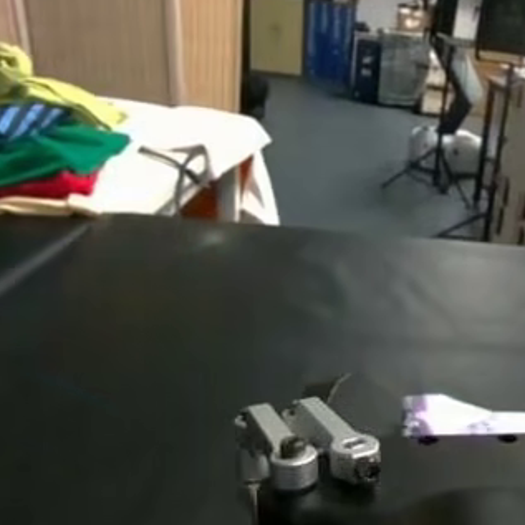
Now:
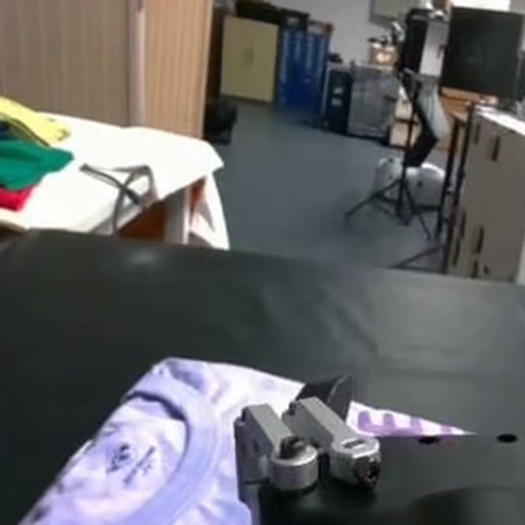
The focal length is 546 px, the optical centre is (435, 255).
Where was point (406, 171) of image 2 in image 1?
[442, 139]
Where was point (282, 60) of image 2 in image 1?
[309, 32]
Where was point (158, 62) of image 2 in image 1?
[194, 39]
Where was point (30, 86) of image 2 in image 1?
[74, 71]
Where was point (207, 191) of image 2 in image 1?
[256, 167]
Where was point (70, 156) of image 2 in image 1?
[127, 139]
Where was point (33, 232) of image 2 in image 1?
[105, 216]
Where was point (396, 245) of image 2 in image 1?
[435, 215]
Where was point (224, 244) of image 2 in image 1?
[274, 220]
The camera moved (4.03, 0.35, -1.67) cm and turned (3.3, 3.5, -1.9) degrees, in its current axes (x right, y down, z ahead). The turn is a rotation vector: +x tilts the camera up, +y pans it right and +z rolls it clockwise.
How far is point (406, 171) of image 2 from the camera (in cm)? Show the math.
In image 1: (442, 139)
Lens distortion: small
Corrected for the turn = (442, 139) rotated by (-3.3, -3.5, 1.9) degrees = (412, 171)
Parallax in x = 412 - 406 = 6 px, too small to triangulate
Depth by eye ≈ 381.9 cm
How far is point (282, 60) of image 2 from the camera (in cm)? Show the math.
In image 1: (309, 32)
Lens distortion: small
Corrected for the turn = (309, 32) rotated by (-3.3, -3.5, 1.9) degrees = (283, 60)
Parallax in x = 283 - 282 = 1 px, too small to triangulate
Depth by eye ≈ 673.7 cm
